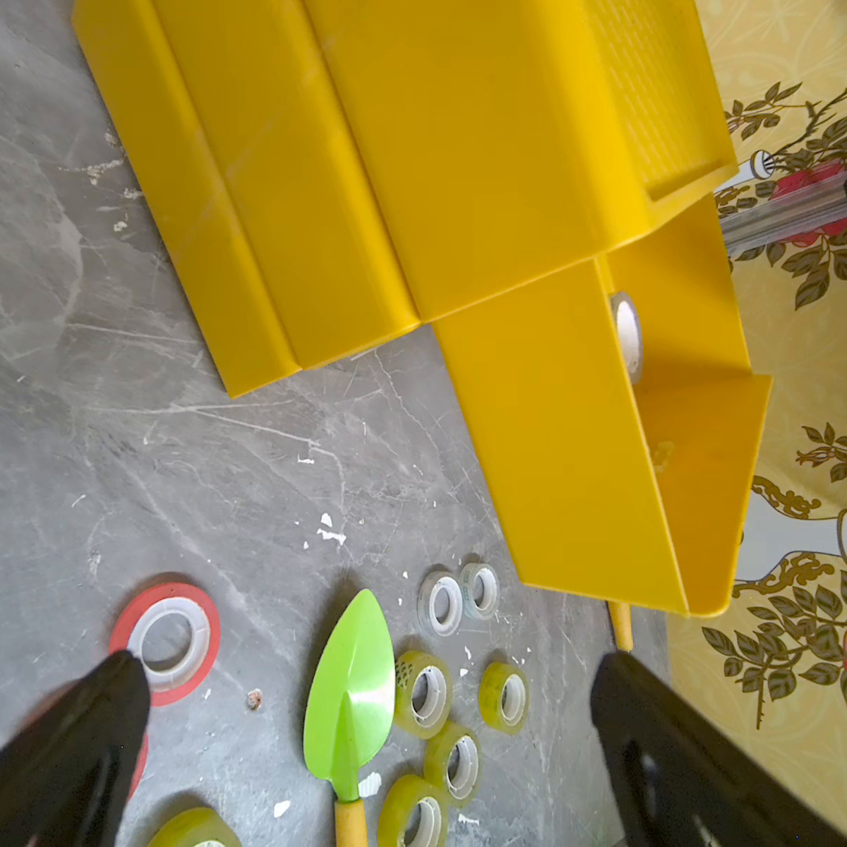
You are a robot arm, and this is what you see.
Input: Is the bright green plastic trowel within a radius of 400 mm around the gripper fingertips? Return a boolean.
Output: true
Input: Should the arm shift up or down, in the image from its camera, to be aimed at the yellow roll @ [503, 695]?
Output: down
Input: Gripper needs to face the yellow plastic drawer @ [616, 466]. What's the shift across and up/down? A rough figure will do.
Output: 76 mm right and 11 mm up
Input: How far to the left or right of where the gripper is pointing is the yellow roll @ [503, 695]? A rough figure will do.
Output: 120 mm right
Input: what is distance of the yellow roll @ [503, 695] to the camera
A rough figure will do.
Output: about 403 mm
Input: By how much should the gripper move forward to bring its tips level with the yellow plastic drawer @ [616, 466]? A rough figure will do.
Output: about 57 mm
